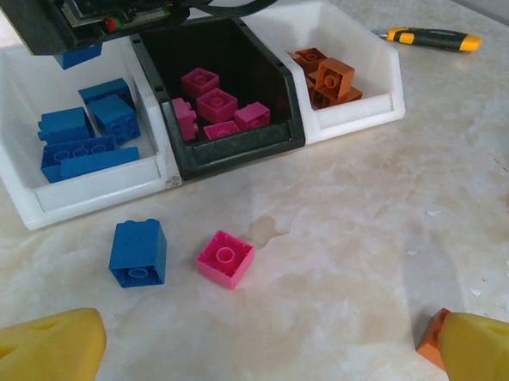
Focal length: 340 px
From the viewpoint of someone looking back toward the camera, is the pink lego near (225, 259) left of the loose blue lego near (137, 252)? Yes.
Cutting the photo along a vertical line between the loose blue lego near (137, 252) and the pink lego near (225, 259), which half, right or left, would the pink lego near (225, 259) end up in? Right.
